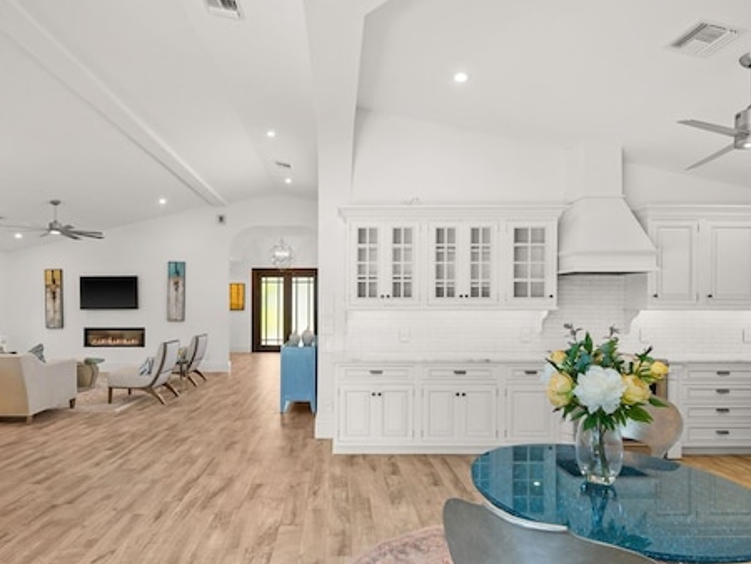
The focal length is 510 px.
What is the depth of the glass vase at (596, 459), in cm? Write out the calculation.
Endpoints: (599, 428), (599, 485)
Real size ≈ 21.1 cm
Apparent size = 485 − 428 = 57 px
Distance = focal length × real size ÷ apparent size = 510 × 21.1 ÷ 57 = 188.8 cm
